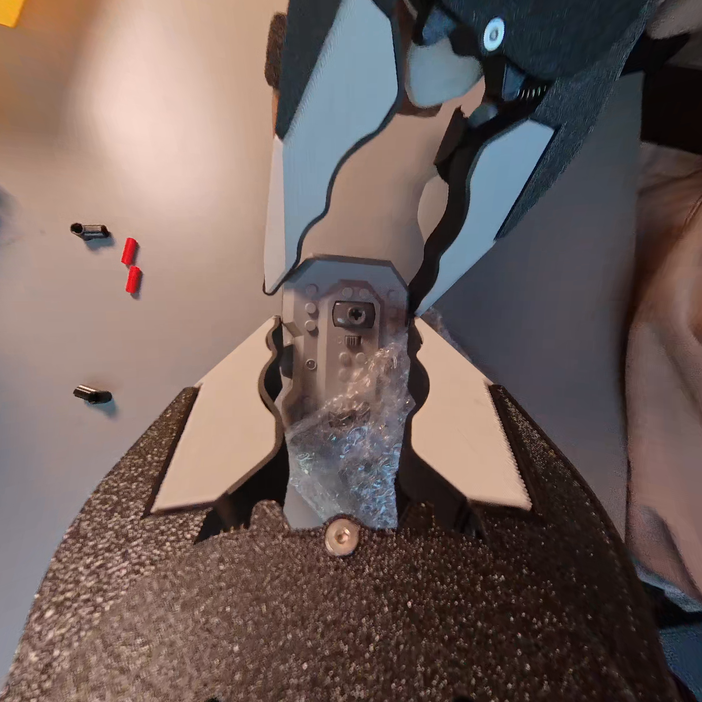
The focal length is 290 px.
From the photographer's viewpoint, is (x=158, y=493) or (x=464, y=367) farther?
(x=464, y=367)

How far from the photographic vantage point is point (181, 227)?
0.602 feet

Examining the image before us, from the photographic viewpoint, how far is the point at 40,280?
0.172 m

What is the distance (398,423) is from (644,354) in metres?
0.176

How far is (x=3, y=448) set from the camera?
0.164 metres

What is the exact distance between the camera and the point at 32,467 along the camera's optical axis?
16.5 centimetres

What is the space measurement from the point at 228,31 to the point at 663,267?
0.330 m

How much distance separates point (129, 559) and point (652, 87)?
42.7 cm

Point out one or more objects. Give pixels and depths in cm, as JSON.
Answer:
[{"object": "grey studded block", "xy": [342, 342], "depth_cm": 13.8}]

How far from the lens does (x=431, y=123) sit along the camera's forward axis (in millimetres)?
207

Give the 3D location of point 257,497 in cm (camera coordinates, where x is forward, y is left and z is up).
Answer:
(6.7, 2.1, -3.3)

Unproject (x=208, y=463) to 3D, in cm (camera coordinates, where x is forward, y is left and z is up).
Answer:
(6.9, 3.3, -2.6)

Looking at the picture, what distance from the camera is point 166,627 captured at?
4.2 cm

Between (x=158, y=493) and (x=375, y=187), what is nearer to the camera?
(x=158, y=493)

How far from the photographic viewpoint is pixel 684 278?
185mm

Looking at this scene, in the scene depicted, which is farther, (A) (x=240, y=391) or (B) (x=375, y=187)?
(B) (x=375, y=187)

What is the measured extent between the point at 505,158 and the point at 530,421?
9.3 centimetres

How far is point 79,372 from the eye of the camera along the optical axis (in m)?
0.171
